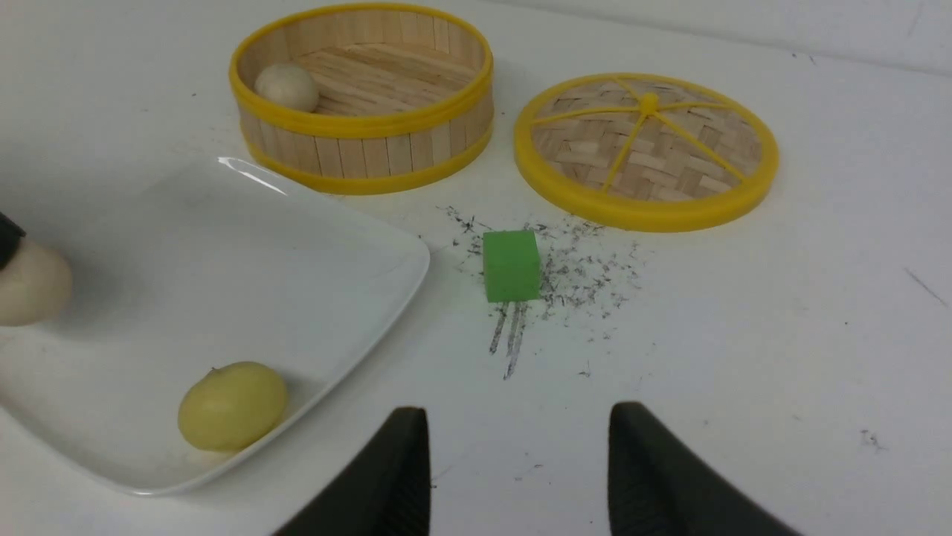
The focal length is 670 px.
What's the grasp width for the cube? Tell me briefly. -> Looks like 37 millimeters.
From the camera, how far is the basket at (x=395, y=131)? Tell me briefly. -> Roughly 507 millimeters.
From the camera, how far is the plate? Answer in a sentence. -> That's 466 millimeters.
